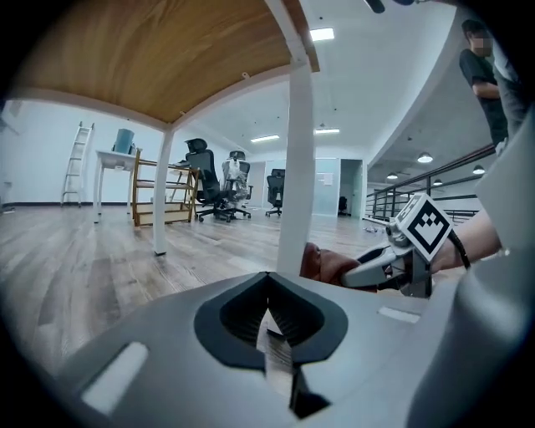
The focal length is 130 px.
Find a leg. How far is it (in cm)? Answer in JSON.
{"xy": [298, 168], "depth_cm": 22.5}
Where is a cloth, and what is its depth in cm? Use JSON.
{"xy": [323, 263], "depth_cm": 20.2}
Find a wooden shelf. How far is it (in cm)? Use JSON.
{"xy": [178, 216], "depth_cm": 131.0}
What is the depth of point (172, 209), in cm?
143.1
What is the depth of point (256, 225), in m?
1.720
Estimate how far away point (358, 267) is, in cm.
16.7
